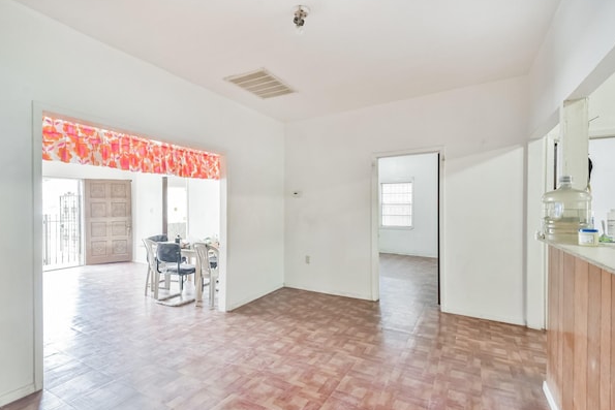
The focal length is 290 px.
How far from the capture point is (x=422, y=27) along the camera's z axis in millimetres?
2238

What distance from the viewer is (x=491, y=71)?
10.0 feet

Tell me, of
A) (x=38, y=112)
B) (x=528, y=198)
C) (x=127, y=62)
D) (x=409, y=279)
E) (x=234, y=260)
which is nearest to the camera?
(x=38, y=112)

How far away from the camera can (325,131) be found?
4466mm

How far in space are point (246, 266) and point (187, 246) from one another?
107 cm

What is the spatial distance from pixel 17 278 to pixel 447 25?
360 cm

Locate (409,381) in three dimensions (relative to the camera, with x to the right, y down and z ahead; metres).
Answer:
(0.78, 1.34, 2.22)

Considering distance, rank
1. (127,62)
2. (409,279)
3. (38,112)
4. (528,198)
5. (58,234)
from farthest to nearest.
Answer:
(58,234) → (409,279) → (528,198) → (127,62) → (38,112)

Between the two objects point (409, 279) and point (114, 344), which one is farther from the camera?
point (409, 279)

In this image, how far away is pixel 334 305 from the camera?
156 inches

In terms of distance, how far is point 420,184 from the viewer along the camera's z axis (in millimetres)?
7541

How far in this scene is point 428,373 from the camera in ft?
7.63

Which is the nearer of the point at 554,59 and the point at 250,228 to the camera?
the point at 554,59

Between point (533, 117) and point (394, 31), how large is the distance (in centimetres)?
176

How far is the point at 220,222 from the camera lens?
3804 millimetres

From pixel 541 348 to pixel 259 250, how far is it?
338cm

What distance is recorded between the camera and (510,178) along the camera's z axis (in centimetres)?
328

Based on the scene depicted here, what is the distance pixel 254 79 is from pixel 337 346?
9.42ft

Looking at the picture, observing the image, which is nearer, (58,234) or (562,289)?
(562,289)

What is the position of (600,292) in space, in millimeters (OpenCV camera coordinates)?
(1310, 394, 1308)

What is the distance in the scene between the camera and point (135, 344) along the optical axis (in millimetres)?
2838

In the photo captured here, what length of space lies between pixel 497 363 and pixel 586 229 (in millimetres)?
1554

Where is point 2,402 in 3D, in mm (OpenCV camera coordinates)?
(-2022, 1310, 1929)
